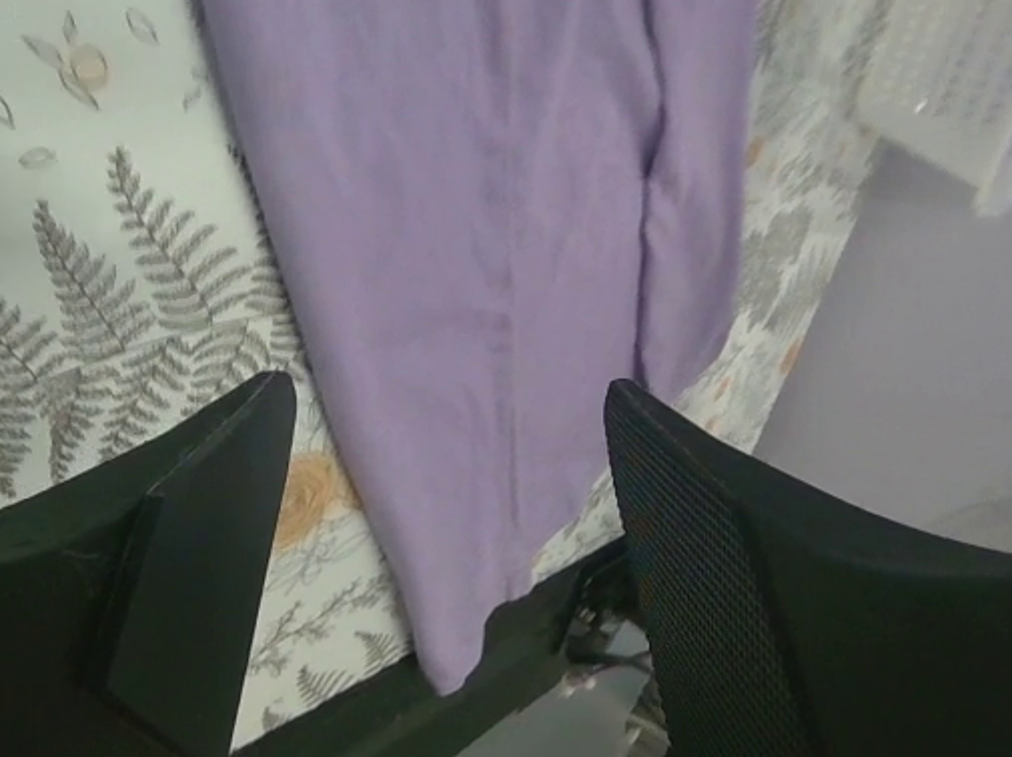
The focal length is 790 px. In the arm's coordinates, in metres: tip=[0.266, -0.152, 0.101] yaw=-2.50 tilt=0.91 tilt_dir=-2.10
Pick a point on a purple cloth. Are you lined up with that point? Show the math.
Purple cloth: at (479, 15)
Spot straight below the gripper: (187, 252)
Offset right in the picture ≈ 0.107 m
Offset up in the picture ≈ 0.040 m
Picture right, in the arm's axes = (cos(yaw), sin(yaw)) = (cos(-2.50), sin(-2.50)) = (-0.801, -0.598)
Picture up, in the arm's axes = (-sin(yaw), cos(yaw)) = (0.598, -0.801)
Move = offset right · picture right + offset up · picture up = 0.107 · (-0.801, -0.598) + 0.040 · (0.598, -0.801) = (-0.062, -0.096) m
New position = tip + move = (0.266, -0.152) + (-0.062, -0.096) = (0.204, -0.248) m
Length of the move = √((-0.062)² + (-0.096)²) = 0.114 m
Lined up (within 0.02 m)? 0.114 ≥ 0.02, so no
